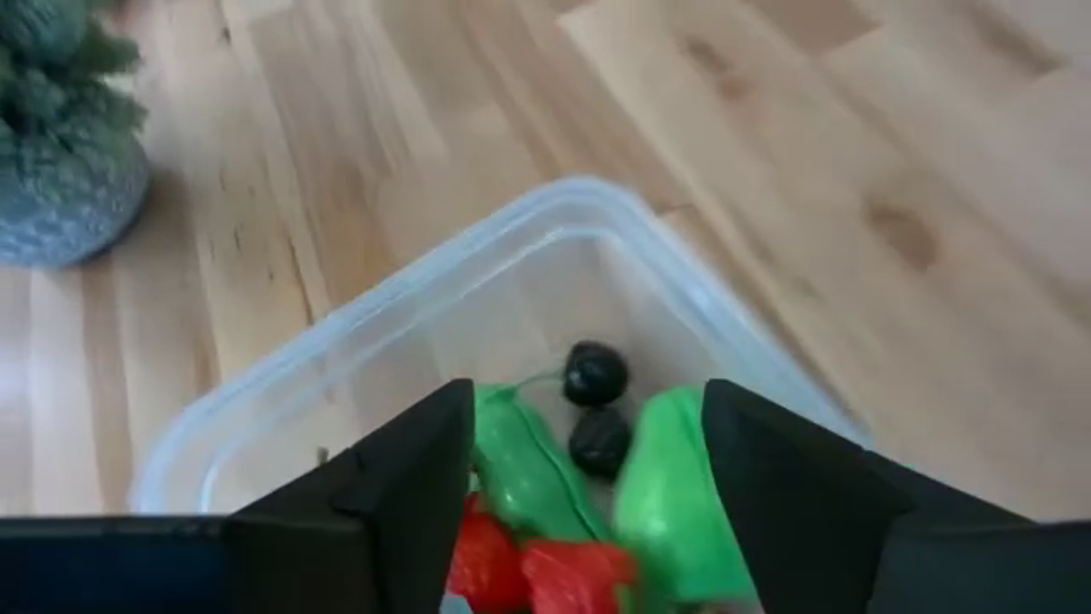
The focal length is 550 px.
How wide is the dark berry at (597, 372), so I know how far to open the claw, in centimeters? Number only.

2.3

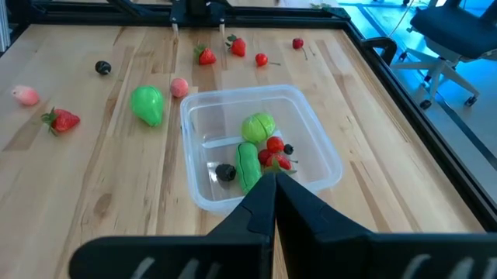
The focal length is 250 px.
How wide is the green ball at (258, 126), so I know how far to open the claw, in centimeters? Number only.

5.1

